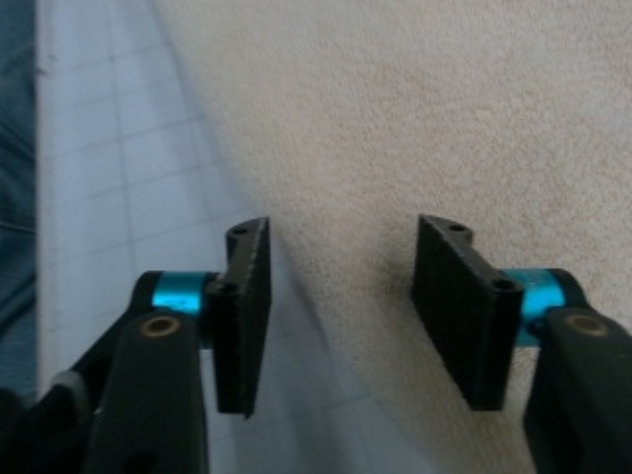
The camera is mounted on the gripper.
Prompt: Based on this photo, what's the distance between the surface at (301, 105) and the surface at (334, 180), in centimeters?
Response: 3.6cm

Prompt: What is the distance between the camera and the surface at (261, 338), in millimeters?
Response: 85mm

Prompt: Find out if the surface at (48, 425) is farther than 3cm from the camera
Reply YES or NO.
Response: YES

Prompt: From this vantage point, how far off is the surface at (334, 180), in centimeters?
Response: 13.1cm

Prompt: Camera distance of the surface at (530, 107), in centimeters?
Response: 15.0cm

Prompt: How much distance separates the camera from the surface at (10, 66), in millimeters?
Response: 264mm

